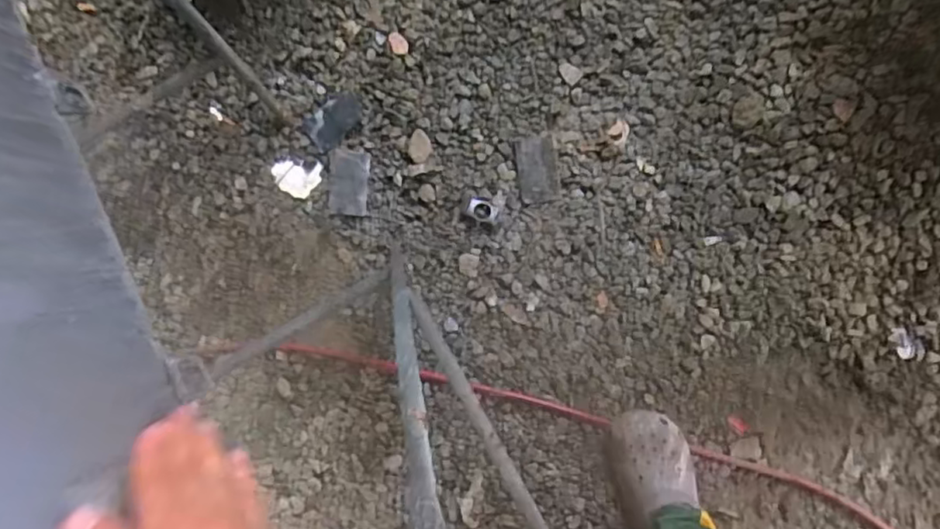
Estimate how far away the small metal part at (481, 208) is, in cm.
110.9
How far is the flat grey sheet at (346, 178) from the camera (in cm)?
114.6
